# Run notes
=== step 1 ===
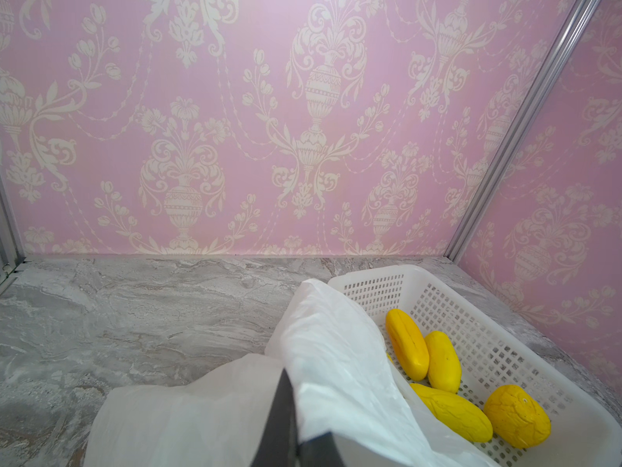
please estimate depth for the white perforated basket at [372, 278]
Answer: ~53.2 centimeters
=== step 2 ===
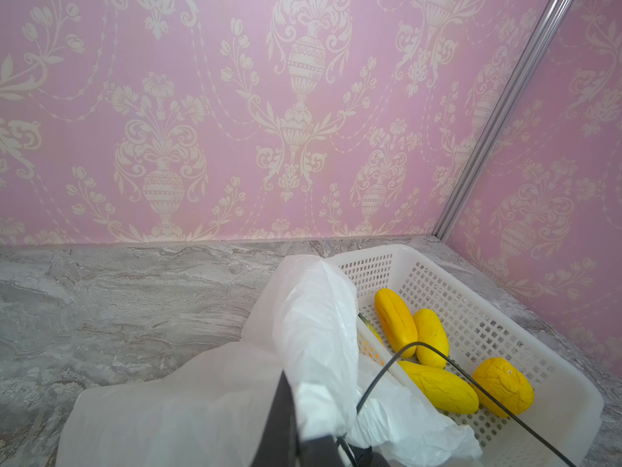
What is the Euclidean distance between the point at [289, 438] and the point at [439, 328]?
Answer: ~47.0 centimeters
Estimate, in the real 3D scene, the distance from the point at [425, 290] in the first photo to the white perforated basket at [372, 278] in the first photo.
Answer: ~13.6 centimeters
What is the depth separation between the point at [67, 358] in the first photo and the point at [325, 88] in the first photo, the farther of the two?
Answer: ~21.0 centimeters
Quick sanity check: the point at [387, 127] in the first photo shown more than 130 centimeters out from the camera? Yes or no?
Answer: no
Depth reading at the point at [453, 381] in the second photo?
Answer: ~39.6 centimeters
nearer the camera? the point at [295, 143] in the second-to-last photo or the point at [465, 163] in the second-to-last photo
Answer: the point at [295, 143] in the second-to-last photo
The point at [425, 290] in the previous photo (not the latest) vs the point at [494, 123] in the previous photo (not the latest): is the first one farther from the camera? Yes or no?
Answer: no
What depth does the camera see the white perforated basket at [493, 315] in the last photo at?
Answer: ~46.3 centimeters
